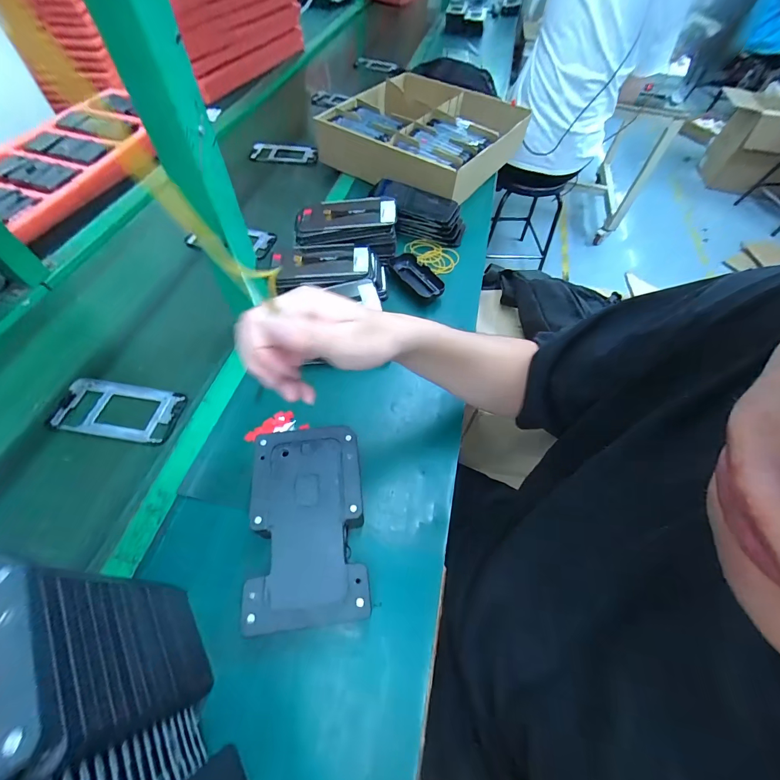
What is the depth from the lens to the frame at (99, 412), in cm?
46.2
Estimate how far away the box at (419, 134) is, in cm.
79.9
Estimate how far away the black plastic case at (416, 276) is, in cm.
59.6
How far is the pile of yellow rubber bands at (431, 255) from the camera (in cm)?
64.0
